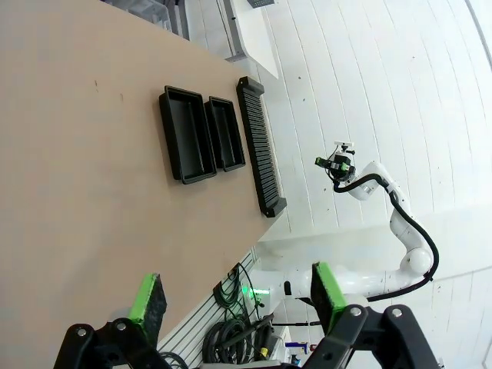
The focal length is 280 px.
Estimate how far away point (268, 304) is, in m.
1.050
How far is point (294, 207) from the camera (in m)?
2.136
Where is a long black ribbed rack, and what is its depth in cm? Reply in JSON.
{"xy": [250, 90], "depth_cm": 90.9}
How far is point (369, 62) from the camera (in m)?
1.708
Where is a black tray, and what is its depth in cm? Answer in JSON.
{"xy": [185, 124], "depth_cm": 57.7}
